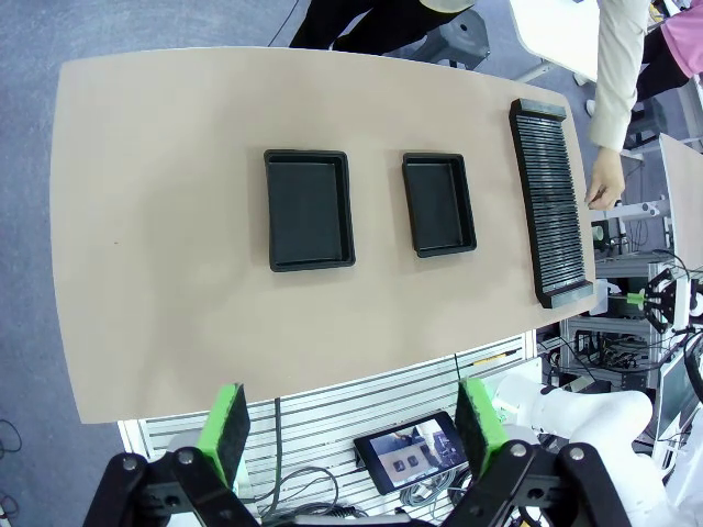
1. Camera distance of the spot at [653, 243]? [mm] Just the number.
2773
2. Camera distance of the spot at [171, 233]? [mm] Just the number.
557
3. Camera distance of the spot at [607, 435]? [mm] Just the number.
599
4. Camera distance of the spot at [556, 332]? [mm] Just the number.
2081
5. Camera distance of the spot at [199, 288]? [mm] Just the number.
573
6. Camera distance of the spot at [167, 164]? [mm] Just the number.
553
7. How far from the camera would you say the spot at [420, 509] is? [mm] Just the number.
873
8. What's the spatial distance between the spot at [167, 164] and the spot at [556, 332]? [mm] Just the number.
2191
